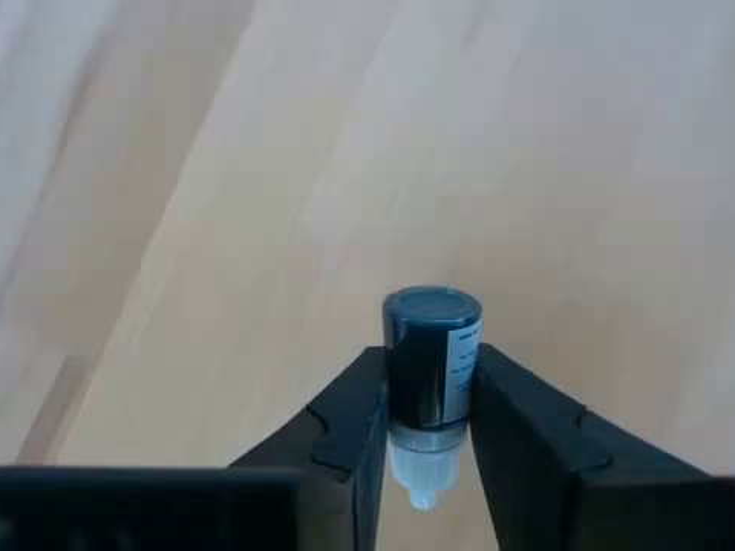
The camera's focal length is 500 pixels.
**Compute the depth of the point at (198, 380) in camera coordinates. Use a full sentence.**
The camera sees the point at (198, 380) at a depth of 17.3 centimetres.

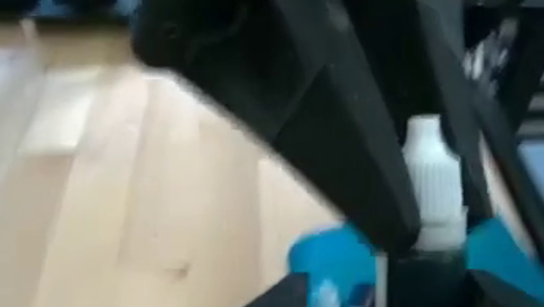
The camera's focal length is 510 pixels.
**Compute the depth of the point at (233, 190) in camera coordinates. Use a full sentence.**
The camera sees the point at (233, 190) at a depth of 38.7 centimetres.

